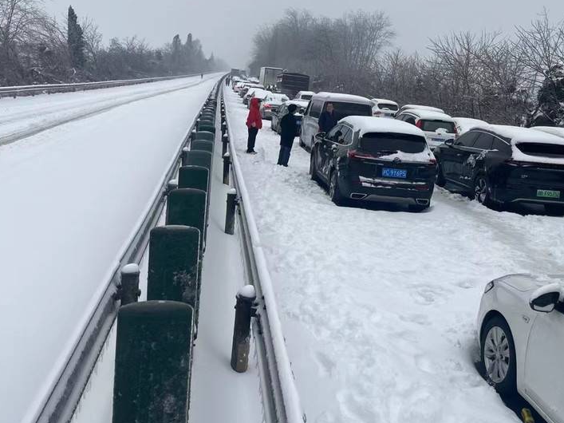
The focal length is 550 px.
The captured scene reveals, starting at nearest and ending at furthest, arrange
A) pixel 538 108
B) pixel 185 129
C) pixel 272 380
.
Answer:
pixel 272 380, pixel 185 129, pixel 538 108

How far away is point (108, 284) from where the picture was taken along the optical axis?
4.95 metres

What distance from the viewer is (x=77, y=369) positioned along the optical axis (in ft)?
12.2

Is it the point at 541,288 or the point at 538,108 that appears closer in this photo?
the point at 541,288

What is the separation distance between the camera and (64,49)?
48958 millimetres

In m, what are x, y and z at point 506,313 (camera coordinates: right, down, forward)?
(1.84, 0.83, 4.61)

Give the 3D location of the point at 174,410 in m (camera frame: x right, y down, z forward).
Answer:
(-0.55, 1.02, 2.86)

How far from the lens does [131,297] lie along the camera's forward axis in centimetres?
471

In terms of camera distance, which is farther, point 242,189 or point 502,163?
point 502,163

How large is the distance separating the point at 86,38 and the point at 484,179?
66.6 m

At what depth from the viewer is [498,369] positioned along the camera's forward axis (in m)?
4.62

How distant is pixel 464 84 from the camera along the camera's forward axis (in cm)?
3203

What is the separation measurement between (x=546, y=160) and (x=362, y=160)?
3.62 meters

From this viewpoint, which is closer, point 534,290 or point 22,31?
point 534,290

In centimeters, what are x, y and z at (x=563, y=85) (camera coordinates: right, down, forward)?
(1284, -574, 2514)

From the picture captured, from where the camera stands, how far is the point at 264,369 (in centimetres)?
409

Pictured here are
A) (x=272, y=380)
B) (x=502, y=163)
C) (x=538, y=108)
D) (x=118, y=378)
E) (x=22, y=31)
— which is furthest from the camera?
(x=22, y=31)

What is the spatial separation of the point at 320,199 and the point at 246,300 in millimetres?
7344

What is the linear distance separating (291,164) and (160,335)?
13.4 metres

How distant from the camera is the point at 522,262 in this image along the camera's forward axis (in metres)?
8.08

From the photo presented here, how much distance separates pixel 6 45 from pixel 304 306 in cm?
4076

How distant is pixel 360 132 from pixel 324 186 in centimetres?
250

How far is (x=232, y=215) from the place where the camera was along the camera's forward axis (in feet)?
27.2
